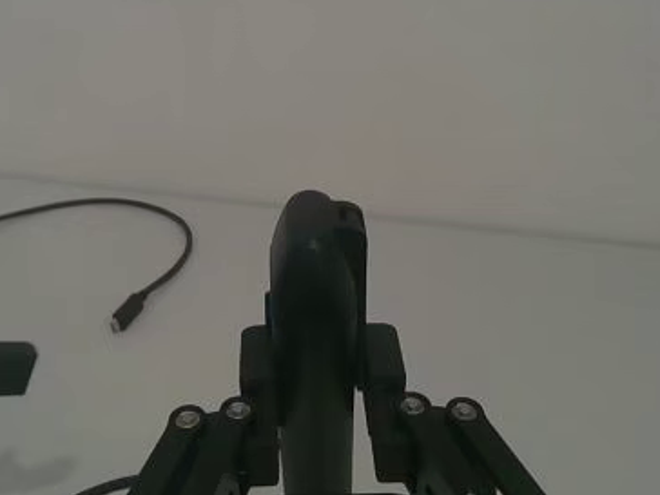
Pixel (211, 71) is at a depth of 0.590 m.
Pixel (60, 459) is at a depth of 0.358 m.
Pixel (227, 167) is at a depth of 0.634 m.
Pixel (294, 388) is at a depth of 0.163 m.
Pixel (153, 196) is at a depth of 0.625 m.
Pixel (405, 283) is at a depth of 0.519 m.
